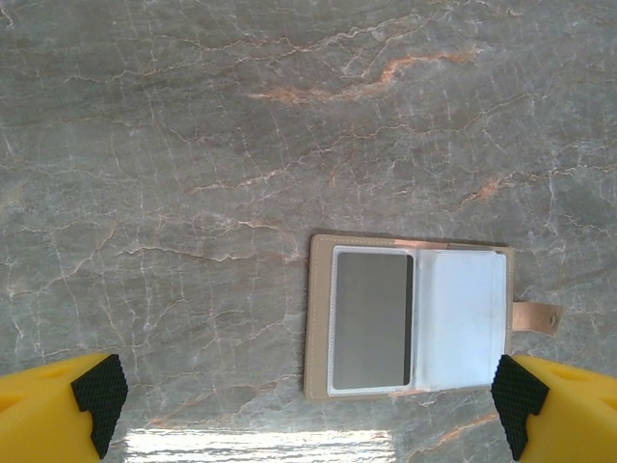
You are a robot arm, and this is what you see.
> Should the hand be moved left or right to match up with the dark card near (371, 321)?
right
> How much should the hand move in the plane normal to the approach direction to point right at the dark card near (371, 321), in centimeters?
right: 4.1 cm, then down: 9.0 cm
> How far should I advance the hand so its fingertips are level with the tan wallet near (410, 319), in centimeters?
13.6 cm
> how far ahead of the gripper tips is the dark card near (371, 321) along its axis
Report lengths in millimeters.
131 mm
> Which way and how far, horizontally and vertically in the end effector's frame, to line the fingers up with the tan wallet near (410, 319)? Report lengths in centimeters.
right: 6.8 cm, then down: 9.2 cm
